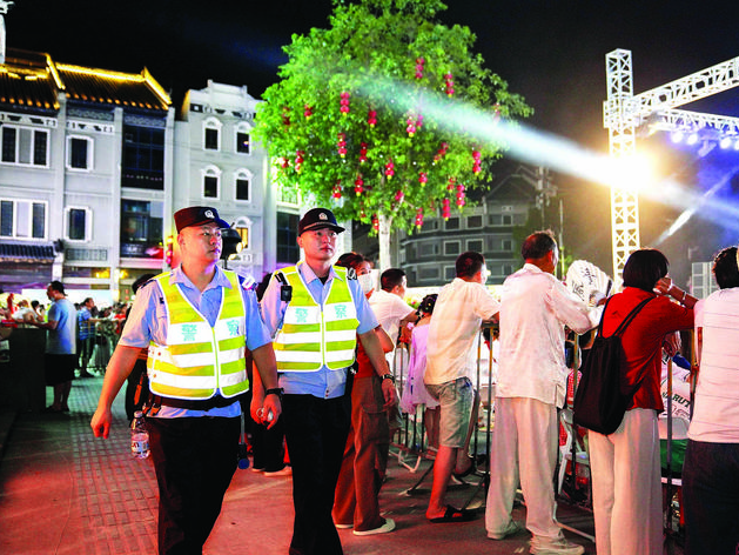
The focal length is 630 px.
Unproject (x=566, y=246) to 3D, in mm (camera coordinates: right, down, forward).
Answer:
(12324, -1945, 39360)

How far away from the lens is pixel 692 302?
3.76 m

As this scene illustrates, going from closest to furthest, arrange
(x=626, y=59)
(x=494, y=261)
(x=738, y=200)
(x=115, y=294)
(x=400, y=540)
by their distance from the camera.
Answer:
1. (x=400, y=540)
2. (x=626, y=59)
3. (x=738, y=200)
4. (x=115, y=294)
5. (x=494, y=261)

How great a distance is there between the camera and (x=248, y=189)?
34.7 m

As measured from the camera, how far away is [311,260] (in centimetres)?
417

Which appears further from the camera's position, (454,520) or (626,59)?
(626,59)

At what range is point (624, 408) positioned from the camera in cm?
364

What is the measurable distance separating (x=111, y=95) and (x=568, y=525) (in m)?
33.3

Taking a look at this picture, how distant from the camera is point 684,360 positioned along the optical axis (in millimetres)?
5421

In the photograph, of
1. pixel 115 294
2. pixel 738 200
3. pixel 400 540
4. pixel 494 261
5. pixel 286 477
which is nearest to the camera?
pixel 400 540

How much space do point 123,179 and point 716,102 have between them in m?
26.3

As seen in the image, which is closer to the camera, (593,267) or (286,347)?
(286,347)

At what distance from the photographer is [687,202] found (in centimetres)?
2448

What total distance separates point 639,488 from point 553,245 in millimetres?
1801

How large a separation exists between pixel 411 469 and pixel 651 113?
14.8 meters

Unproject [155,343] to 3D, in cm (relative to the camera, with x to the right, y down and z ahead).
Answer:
(-114, 35, 340)

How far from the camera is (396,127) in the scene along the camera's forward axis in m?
17.9

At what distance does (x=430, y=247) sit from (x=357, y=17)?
181 feet

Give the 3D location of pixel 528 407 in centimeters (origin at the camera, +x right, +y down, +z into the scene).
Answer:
(113, 92, 449)

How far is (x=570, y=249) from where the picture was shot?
38.5 meters

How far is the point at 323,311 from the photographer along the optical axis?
407cm

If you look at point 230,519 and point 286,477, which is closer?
point 230,519

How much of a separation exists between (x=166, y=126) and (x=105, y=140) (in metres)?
3.04
